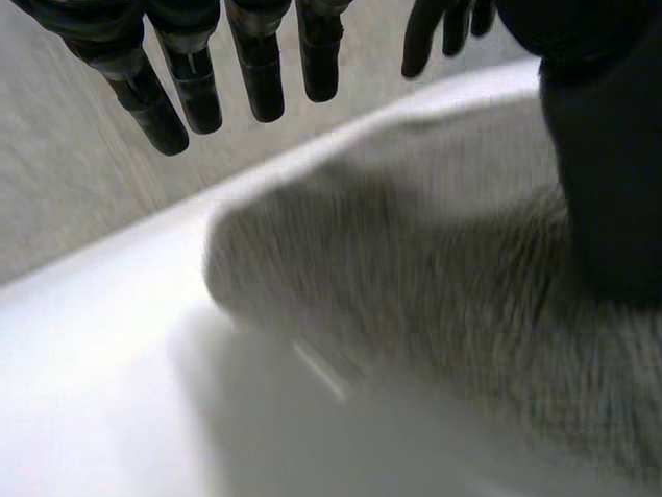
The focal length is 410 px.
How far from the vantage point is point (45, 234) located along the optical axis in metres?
0.549

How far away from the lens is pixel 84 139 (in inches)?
21.80

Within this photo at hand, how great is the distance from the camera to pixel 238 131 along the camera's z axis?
0.662 metres

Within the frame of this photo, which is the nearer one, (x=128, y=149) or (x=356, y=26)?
(x=128, y=149)

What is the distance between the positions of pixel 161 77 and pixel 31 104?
0.544 feet

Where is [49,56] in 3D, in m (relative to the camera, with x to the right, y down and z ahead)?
(-0.357, -0.243, 0.518)

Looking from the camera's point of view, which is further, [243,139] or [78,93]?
[243,139]

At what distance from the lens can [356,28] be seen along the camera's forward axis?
2.424 feet

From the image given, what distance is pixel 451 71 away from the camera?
2.858 feet

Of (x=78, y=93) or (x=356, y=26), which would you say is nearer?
(x=78, y=93)

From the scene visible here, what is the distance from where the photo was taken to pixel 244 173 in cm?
66.4

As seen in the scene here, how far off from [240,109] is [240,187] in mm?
151

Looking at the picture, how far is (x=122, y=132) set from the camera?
1.890ft

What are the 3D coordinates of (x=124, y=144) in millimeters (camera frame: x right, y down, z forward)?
(-293, -147, 580)

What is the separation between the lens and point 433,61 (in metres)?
0.841

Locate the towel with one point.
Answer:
[416,301]

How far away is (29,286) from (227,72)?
0.405 metres

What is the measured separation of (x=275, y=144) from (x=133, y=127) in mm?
220
